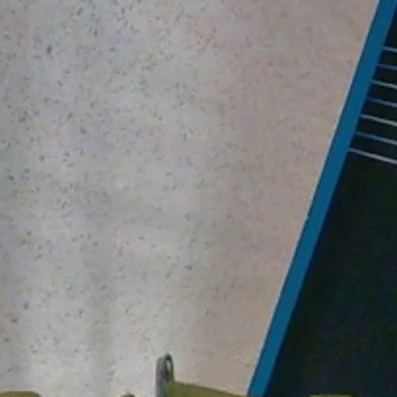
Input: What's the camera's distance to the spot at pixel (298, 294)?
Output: 78.0 centimetres
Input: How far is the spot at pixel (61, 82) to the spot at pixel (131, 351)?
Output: 21.6 centimetres
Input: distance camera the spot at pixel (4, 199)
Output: 38.8 centimetres
